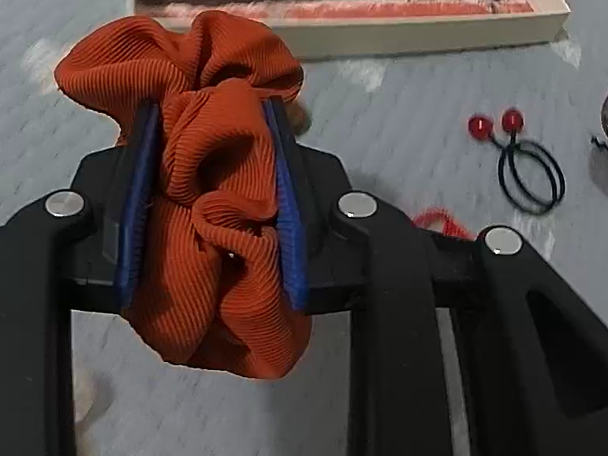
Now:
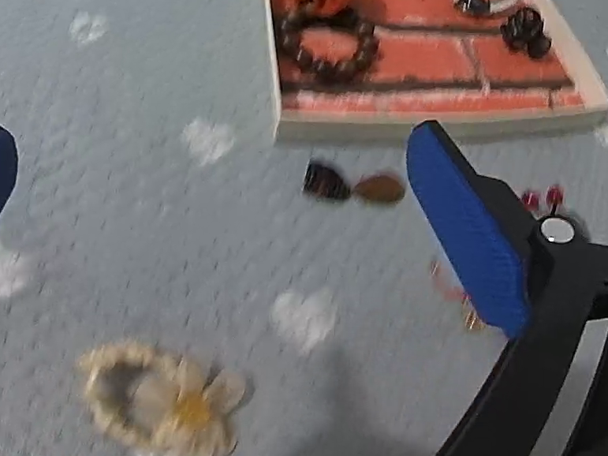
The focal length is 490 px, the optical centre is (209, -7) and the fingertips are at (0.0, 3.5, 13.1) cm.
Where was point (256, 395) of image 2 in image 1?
[116, 403]
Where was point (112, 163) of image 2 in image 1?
out of view
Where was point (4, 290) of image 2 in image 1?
out of view
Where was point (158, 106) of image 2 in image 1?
out of view
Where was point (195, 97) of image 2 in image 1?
[43, 15]
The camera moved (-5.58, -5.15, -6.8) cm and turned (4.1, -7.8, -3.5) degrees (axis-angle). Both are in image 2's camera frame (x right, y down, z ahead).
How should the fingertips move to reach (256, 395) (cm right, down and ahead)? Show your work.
Same point in image 1: (116, 403)
Lens distortion: too large to triangulate
Estimated depth ≈ 20.5 cm
Right of the camera ≈ 2.7 cm
Down from the camera ≈ 22.7 cm
From the fingertips = (right, down, depth) − fingertips = (2.7, 22.7, 20.5) − (0.0, 3.5, 13.1) = (2.7, 19.2, 7.4) cm
Would closing now pinch that exact spot? no
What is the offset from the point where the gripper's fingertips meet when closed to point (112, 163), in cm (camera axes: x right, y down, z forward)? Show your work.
Same point in image 1: out of view, so can't triangulate
Estimated depth ≈ 32.7 cm
Right of the camera ≈ -6.8 cm
Down from the camera ≈ 12.0 cm
From the fingertips = (right, down, depth) − fingertips = (-6.8, 12.0, 32.7) − (0.0, 3.5, 13.1) = (-6.8, 8.5, 19.6) cm
Would closing now pinch that exact spot? no
